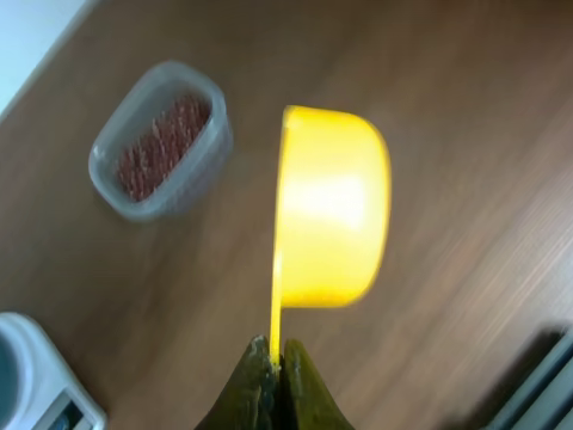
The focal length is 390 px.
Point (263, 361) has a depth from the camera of 3.1 inches.
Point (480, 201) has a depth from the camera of 14.0 inches.
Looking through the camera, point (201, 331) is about 16.3 inches away.
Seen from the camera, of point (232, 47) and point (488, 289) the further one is point (232, 47).
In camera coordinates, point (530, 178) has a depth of 13.7 inches.
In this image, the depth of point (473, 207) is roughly 14.0 inches.
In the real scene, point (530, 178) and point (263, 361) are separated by 14.0 inches, point to point.
